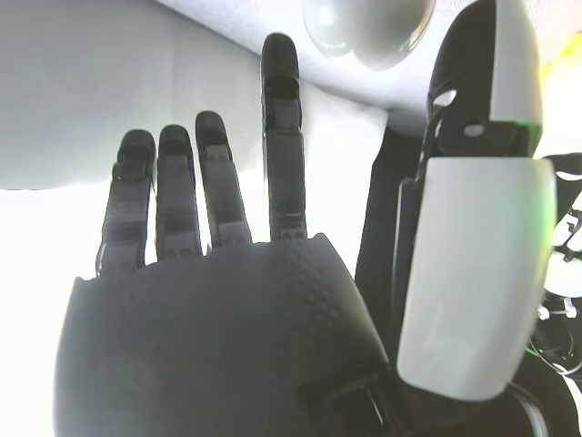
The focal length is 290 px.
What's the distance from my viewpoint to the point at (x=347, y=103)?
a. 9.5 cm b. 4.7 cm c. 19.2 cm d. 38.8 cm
d

